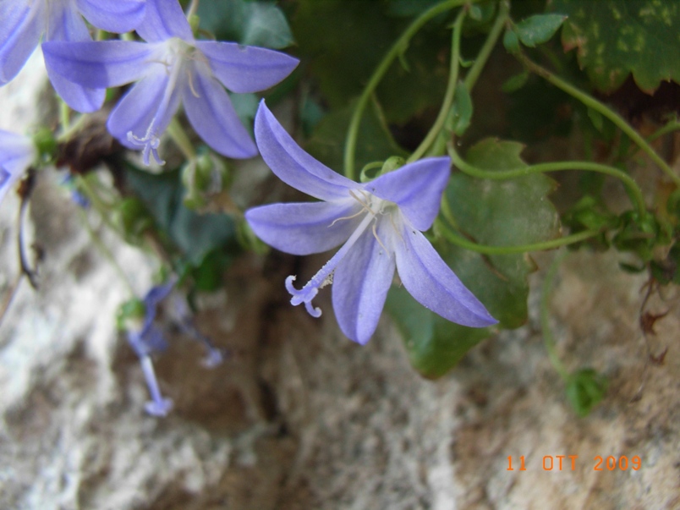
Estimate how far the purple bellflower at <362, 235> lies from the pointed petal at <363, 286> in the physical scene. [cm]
Close to 0.7 cm.

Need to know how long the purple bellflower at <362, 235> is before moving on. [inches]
Around 1.4 in, longest side.

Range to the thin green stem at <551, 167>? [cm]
It's roughly 10.1 cm from the lens.

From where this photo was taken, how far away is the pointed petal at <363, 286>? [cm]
Somewhere near 10.1 cm.

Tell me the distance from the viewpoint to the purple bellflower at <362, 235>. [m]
It's about 0.103 m away.

